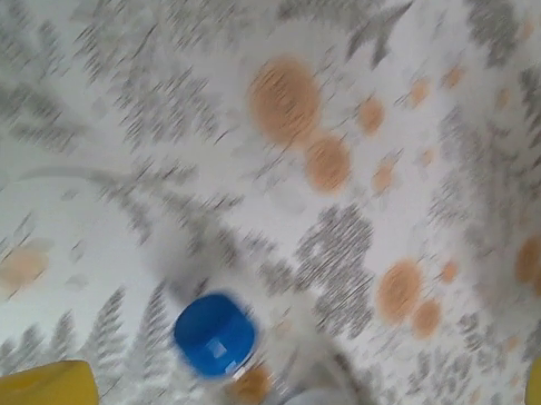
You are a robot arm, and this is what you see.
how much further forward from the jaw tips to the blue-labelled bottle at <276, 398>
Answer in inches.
About 4.0 in, forward only.
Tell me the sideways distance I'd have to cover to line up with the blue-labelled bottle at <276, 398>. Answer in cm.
It's 1.6 cm left.
